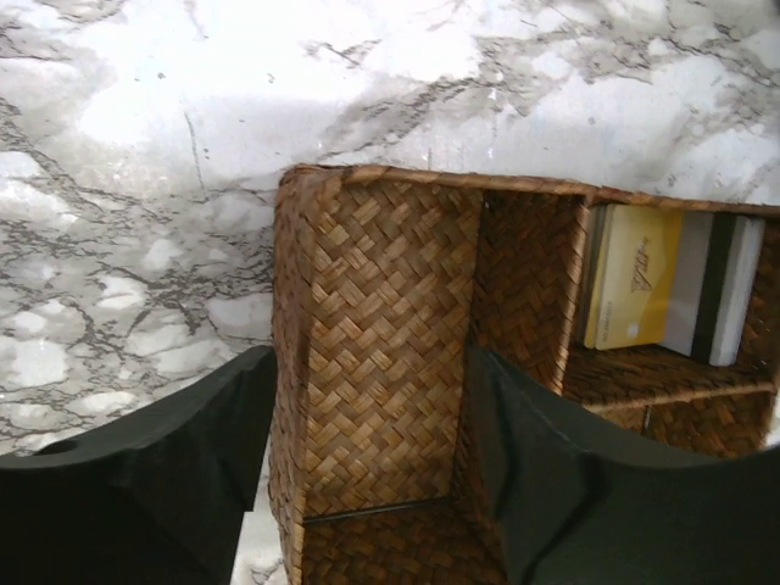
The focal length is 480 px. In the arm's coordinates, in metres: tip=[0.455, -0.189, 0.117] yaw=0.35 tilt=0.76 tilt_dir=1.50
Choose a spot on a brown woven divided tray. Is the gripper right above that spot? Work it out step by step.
Brown woven divided tray: at (405, 267)
Spot straight below the gripper: (310, 301)
Gap right in the picture: about 0.049 m
Gap up in the picture: about 0.014 m
Picture right, in the arm's axes = (cos(yaw), sin(yaw)) = (cos(0.35), sin(0.35)) = (0.939, 0.343)
Picture up, in the arm's axes = (-sin(yaw), cos(yaw)) = (-0.343, 0.939)
Move = gap right * picture right + gap up * picture up = 0.049 * (0.939, 0.343) + 0.014 * (-0.343, 0.939) = (0.041, 0.030) m
New position = tip + move = (0.455, -0.189) + (0.041, 0.030) = (0.496, -0.159) m
Length of the move = sqrt(0.041^2 + 0.030^2) = 0.051 m
Lined up (within 0.02 m)? 0.051 >= 0.02, so no
